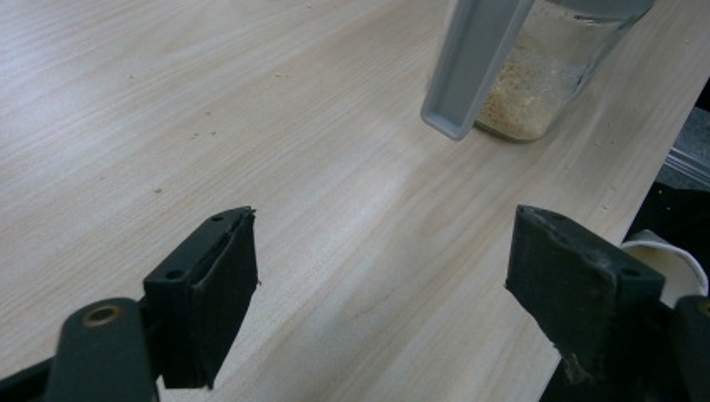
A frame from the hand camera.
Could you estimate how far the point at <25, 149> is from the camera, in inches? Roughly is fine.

about 6 in

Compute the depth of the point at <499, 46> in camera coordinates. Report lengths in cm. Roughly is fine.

about 12 cm

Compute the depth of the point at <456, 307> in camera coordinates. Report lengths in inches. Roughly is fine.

about 5 in

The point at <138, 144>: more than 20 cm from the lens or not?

no

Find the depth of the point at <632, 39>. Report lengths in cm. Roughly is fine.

about 25 cm

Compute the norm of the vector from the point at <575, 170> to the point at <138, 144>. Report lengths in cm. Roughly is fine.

about 21 cm

